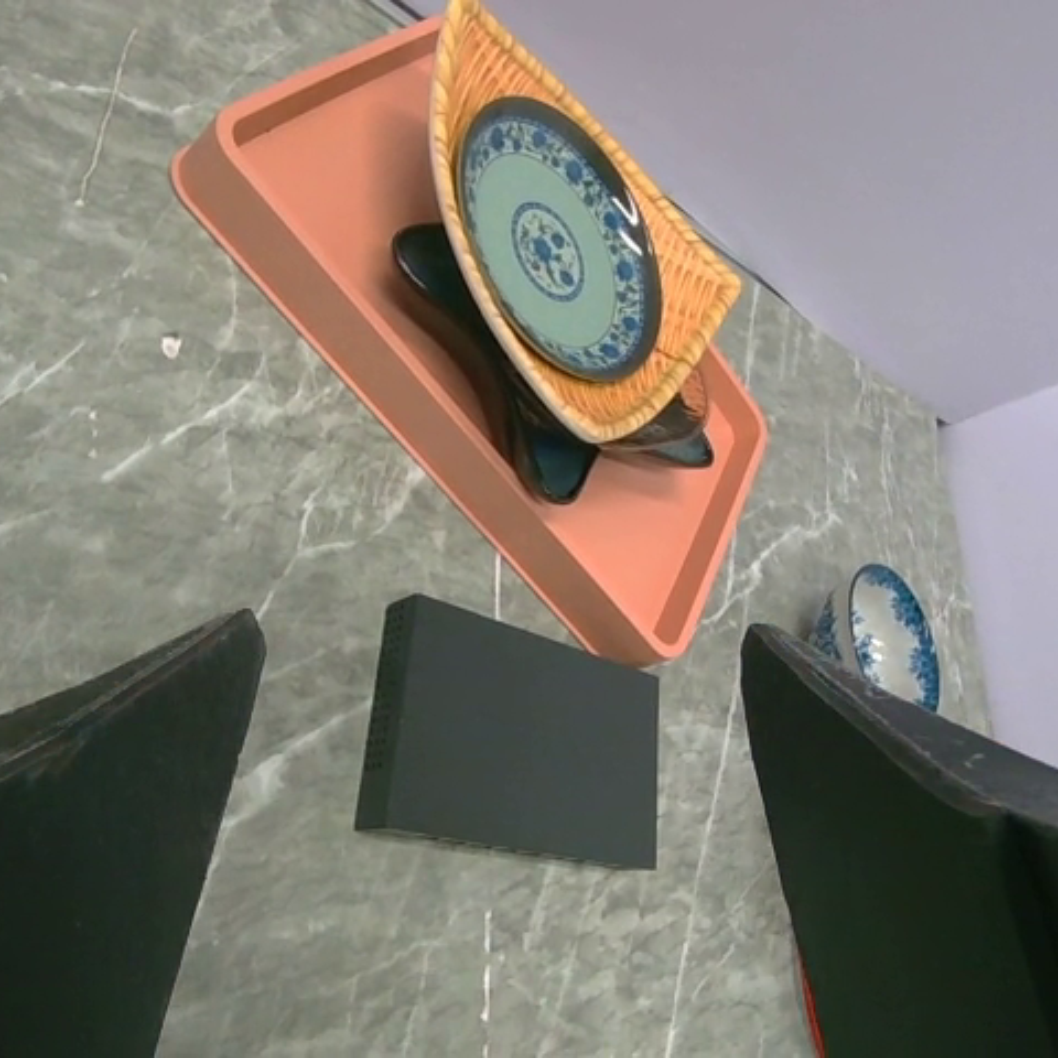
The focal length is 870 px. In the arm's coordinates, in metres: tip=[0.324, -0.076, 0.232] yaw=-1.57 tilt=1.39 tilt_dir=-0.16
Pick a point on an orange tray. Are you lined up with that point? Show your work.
Orange tray: at (309, 170)
Where the gripper would land if lowered vertically: (99, 784)
Gap right in the picture ≈ 0.025 m
Gap up in the picture ≈ 0.292 m
Picture right, in the arm's axes = (cos(yaw), sin(yaw)) = (cos(-1.57), sin(-1.57)) = (0.001, -1.000)
Picture up, in the arm's axes = (-sin(yaw), cos(yaw)) = (1.000, 0.001)
Move = gap right × picture right + gap up × picture up = 0.025 × (0.001, -1.000) + 0.292 × (1.000, 0.001) = (0.292, -0.025) m
Target = tip + move = (0.324, -0.076) + (0.292, -0.025) = (0.616, -0.101) m
Distance to move = √(0.292² + (-0.025)²) = 0.293 m
Lined up (within 0.02 m)? 0.293 ≥ 0.02, so no
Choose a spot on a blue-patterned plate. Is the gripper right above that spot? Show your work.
Blue-patterned plate: at (549, 214)
Where the gripper would land if lowered vertically: (99, 784)
Gap right in the picture ≈ 0.138 m
Gap up in the picture ≈ 0.302 m
Picture right, in the arm's axes = (cos(yaw), sin(yaw)) = (cos(-1.57), sin(-1.57)) = (0.001, -1.000)
Picture up, in the arm's axes = (-sin(yaw), cos(yaw)) = (1.000, 0.001)
Move = gap right × picture right + gap up × picture up = 0.138 × (0.001, -1.000) + 0.302 × (1.000, 0.001) = (0.302, -0.138) m
Target = tip + move = (0.324, -0.076) + (0.302, -0.138) = (0.626, -0.214) m
Distance to move = √(0.302² + (-0.138)²) = 0.332 m
Lined up (within 0.02 m)? 0.332 ≥ 0.02, so no
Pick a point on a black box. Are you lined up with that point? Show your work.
Black box: at (512, 739)
Where the gripper would land if lowered vertically: (99, 784)
Gap right in the picture ≈ 0.164 m
Gap up in the picture ≈ 0.038 m
Picture right, in the arm's axes = (cos(yaw), sin(yaw)) = (cos(-1.57), sin(-1.57)) = (0.001, -1.000)
Picture up, in the arm's axes = (-sin(yaw), cos(yaw)) = (1.000, 0.001)
Move = gap right × picture right + gap up × picture up = 0.164 × (0.001, -1.000) + 0.038 × (1.000, 0.001) = (0.038, -0.164) m
Target = tip + move = (0.324, -0.076) + (0.038, -0.164) = (0.362, -0.240) m
Distance to move = √(0.038² + (-0.164)²) = 0.168 m
Lined up (within 0.02 m)? 0.168 ≥ 0.02, so no
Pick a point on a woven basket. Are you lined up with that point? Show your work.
Woven basket: at (481, 65)
Where the gripper would land if lowered vertically: (99, 784)
Gap right in the picture ≈ 0.073 m
Gap up in the picture ≈ 0.340 m
Picture right, in the arm's axes = (cos(yaw), sin(yaw)) = (cos(-1.57), sin(-1.57)) = (0.001, -1.000)
Picture up, in the arm's axes = (-sin(yaw), cos(yaw)) = (1.000, 0.001)
Move = gap right × picture right + gap up × picture up = 0.073 × (0.001, -1.000) + 0.340 × (1.000, 0.001) = (0.340, -0.073) m
Target = tip + move = (0.324, -0.076) + (0.340, -0.073) = (0.664, -0.149) m
Distance to move = √(0.340² + (-0.073)²) = 0.348 m
Lined up (within 0.02 m)? 0.348 ≥ 0.02, so no
